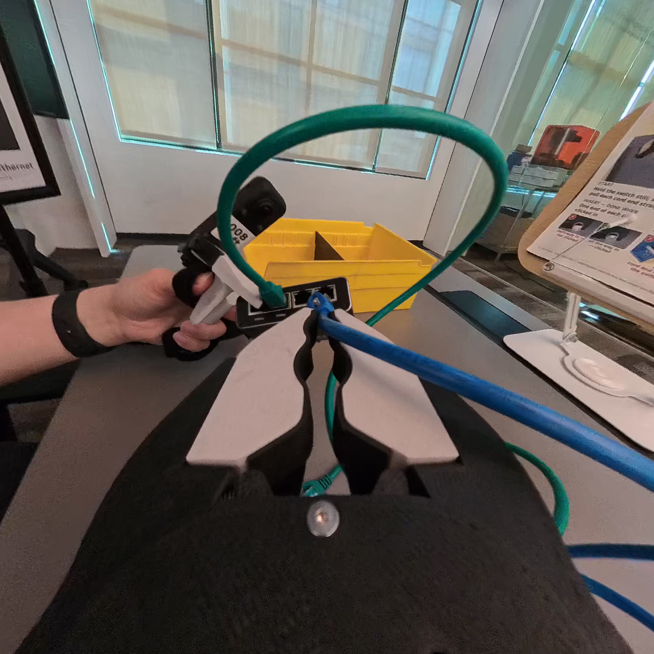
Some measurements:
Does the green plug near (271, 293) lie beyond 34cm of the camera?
nope
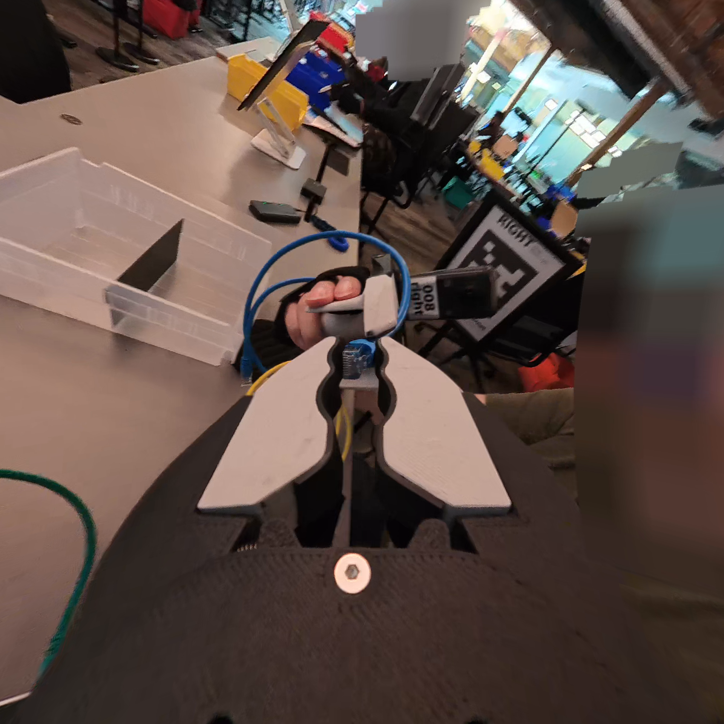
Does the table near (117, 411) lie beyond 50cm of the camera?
nope
